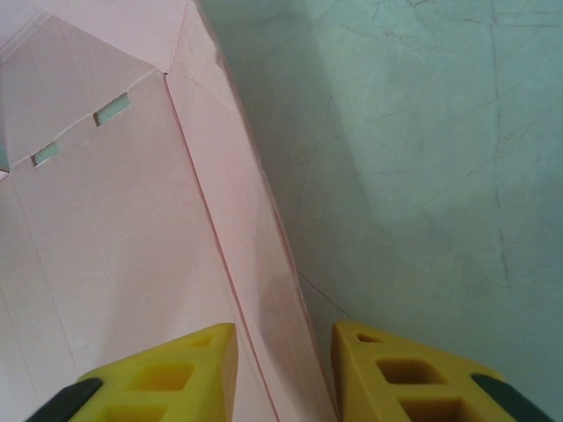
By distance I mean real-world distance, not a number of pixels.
Query: dist the spot at x=156, y=325 to the spot at x=500, y=351?
Result: 113 mm
Query: Camera distance of the spot at x=528, y=256?
Result: 77 mm
Query: Roughly how far is the spot at x=93, y=287 from the spot at x=288, y=291 in the actual scene?
Result: 92 mm
Query: How far does the spot at x=156, y=325 lie from the point of view of this shot?
Result: 133 mm
Query: Give me the range from the camera to the spot at x=110, y=130.
Result: 128 mm
Query: Would you say the spot at x=93, y=287 lies more than 68 mm from where the camera is? True or false?
Result: true
Query: Which object has the greater depth, the spot at x=500, y=351 or the spot at x=49, y=301?
Result: the spot at x=49, y=301
Query: What's the camera depth reading for the spot at x=288, y=291?
Result: 102 mm
